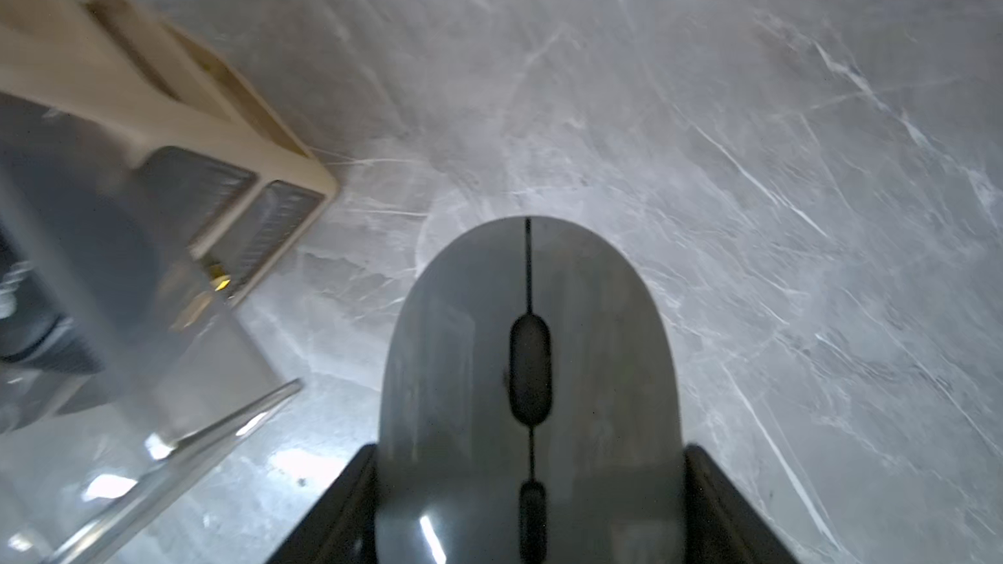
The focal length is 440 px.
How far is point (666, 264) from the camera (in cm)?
32.0
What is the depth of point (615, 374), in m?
0.08
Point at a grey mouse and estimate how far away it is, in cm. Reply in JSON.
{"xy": [532, 464], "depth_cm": 7.4}
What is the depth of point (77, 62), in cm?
17.1
